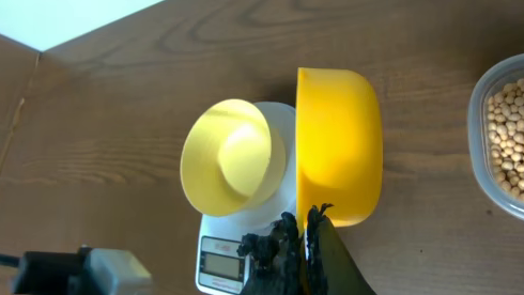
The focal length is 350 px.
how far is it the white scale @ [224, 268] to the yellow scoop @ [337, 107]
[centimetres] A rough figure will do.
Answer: Roughly 33 centimeters in a straight line.
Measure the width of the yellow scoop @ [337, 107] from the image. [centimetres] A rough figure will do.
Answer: That'd be about 3 centimeters.
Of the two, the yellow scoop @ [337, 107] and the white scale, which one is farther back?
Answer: It would be the white scale.
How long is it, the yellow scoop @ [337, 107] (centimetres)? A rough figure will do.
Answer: 5 centimeters.
